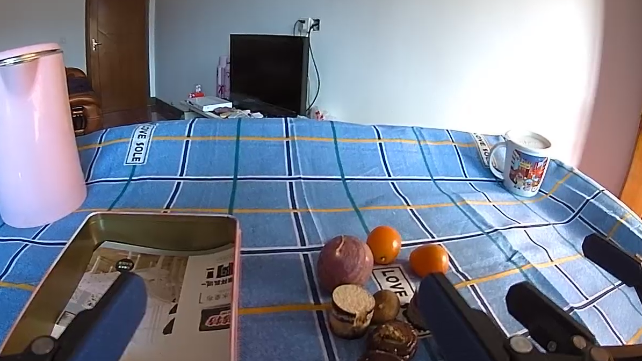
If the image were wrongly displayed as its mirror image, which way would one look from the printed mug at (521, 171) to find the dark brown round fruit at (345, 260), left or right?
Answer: right
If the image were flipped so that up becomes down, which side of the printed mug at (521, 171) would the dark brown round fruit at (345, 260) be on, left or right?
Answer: left
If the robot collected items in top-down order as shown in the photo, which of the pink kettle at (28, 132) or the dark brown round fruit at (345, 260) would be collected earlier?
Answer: the pink kettle
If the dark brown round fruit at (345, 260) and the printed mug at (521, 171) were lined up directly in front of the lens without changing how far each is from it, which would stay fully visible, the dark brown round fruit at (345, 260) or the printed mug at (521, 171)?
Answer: the dark brown round fruit
